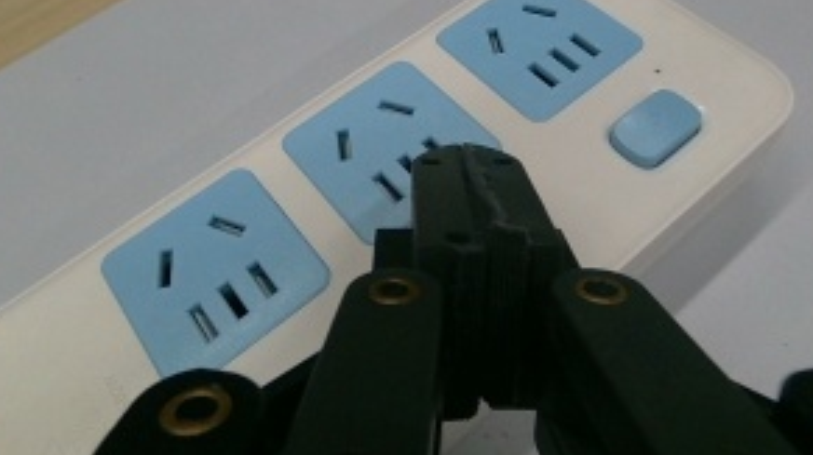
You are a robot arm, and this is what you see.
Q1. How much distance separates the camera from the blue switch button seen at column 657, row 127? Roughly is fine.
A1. 12 centimetres.

